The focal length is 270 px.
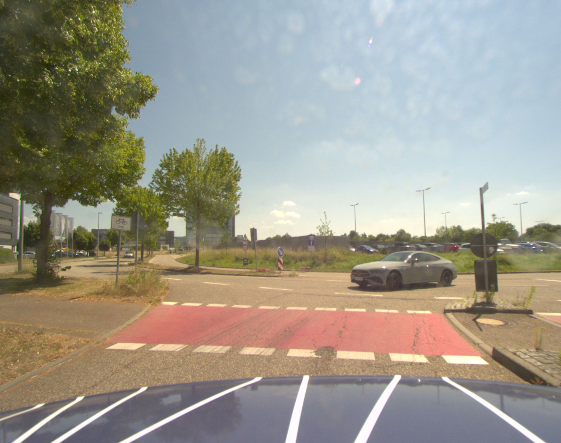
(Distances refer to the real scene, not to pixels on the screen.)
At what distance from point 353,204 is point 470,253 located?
52455 millimetres

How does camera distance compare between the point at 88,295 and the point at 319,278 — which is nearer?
the point at 88,295

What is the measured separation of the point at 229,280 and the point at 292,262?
11422 millimetres

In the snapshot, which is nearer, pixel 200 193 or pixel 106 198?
pixel 106 198

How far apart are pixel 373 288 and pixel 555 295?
582 centimetres

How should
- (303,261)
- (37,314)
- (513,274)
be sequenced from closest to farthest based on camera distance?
1. (37,314)
2. (513,274)
3. (303,261)

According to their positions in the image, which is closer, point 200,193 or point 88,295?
point 88,295

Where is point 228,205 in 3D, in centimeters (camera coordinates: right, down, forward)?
(-415, -121, 2283)

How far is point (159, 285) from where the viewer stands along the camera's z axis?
1089 cm

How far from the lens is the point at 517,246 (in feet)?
79.0

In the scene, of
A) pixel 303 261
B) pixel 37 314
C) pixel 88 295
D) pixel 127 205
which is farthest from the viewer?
pixel 127 205

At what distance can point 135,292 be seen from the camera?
830 centimetres

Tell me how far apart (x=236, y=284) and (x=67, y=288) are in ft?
19.8

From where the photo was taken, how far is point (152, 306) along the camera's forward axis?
7590mm

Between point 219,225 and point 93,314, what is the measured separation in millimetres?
13901

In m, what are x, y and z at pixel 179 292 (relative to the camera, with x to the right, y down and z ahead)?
(-3.49, 2.53, 9.75)

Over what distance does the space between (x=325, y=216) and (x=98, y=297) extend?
60.9ft

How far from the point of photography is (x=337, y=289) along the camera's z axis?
10327 mm

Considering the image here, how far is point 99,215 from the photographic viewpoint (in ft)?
168

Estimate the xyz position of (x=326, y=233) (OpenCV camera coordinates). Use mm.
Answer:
(4255, 1143, 24257)

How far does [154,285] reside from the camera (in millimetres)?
9073

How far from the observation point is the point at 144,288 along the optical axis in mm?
8420

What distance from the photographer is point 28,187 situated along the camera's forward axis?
9.56m
